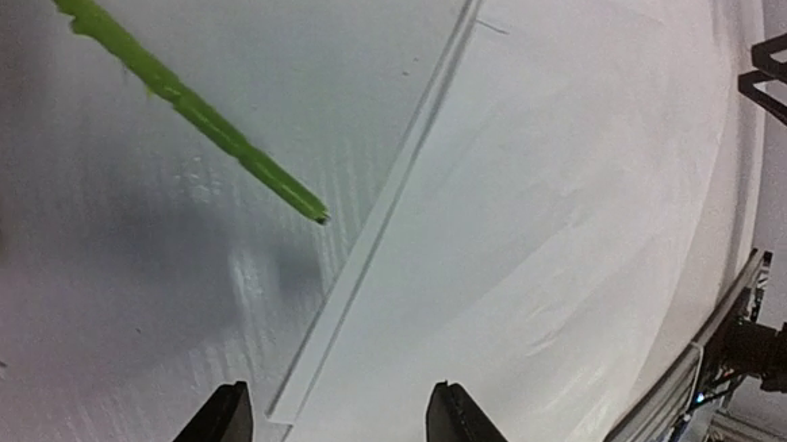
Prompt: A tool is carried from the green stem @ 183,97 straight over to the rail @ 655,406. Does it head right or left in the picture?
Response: right

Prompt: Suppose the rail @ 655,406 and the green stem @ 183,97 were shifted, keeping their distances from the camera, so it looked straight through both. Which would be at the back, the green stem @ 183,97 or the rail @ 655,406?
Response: the rail

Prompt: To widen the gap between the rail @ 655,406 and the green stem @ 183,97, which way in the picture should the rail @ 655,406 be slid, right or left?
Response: right

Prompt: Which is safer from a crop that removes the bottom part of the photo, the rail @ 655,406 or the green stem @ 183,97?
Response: the green stem

